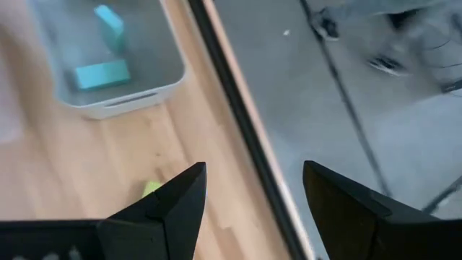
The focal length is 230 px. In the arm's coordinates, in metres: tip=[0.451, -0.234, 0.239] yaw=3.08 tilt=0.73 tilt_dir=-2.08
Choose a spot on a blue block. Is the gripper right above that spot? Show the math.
Blue block: at (102, 75)
Going straight down, the gripper lands at: (179, 189)
Offset right in the image ≈ -0.114 m
Offset up in the image ≈ 0.140 m
Image right, in the arm's axes = (cos(yaw), sin(yaw)) = (cos(3.08), sin(3.08)) = (-0.998, 0.062)
Image up, in the arm's axes = (-sin(yaw), cos(yaw)) = (-0.062, -0.998)
Move = offset right × image right + offset up × image up = -0.114 × (-0.998, 0.062) + 0.140 × (-0.062, -0.998) = (0.105, -0.147) m
New position = tip + move = (0.451, -0.234) + (0.105, -0.147) = (0.556, -0.381) m
Length of the move = √(0.105² + (-0.147)²) = 0.181 m
Lined up (within 0.02 m)? 0.181 ≥ 0.02, so no
